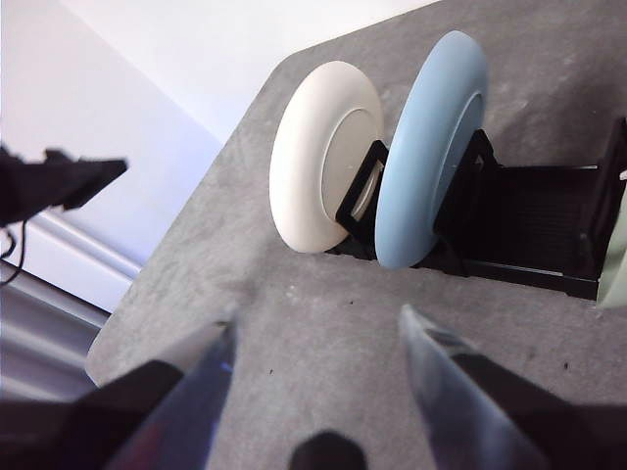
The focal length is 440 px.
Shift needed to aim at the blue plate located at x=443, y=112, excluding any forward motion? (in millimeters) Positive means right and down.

81, -42

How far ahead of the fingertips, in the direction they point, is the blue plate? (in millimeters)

184

